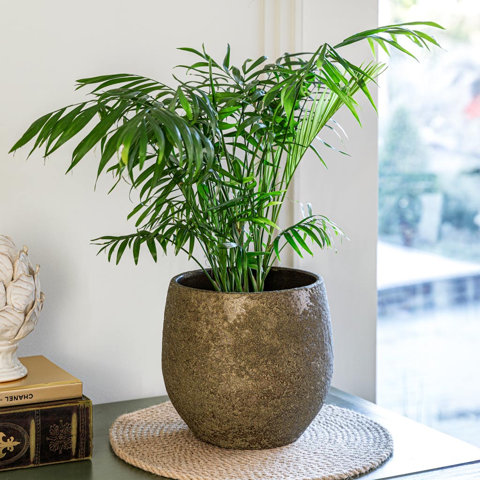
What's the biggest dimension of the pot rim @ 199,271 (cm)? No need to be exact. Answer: Approx. 21 cm
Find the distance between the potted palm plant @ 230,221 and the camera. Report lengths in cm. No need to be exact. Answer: Approx. 124 cm
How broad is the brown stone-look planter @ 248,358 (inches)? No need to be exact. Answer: Approx. 10 in
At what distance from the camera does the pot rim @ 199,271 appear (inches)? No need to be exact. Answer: Approx. 53 in
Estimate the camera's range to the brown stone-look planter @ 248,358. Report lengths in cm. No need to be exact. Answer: Approx. 119 cm
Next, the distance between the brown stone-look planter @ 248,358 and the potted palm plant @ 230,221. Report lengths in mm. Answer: Approx. 186 mm
